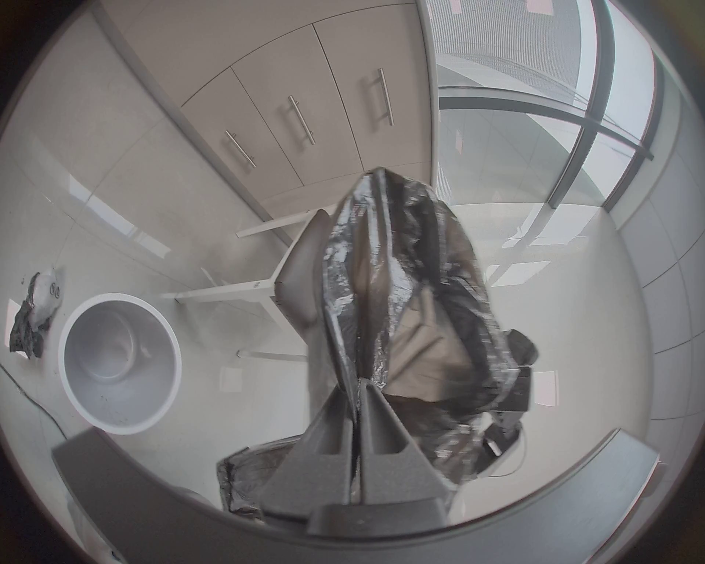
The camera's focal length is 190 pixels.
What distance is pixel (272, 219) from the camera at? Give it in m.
around 0.856 meters
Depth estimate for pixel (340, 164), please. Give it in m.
around 0.553 meters
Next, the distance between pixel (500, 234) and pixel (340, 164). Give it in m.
around 1.333 meters
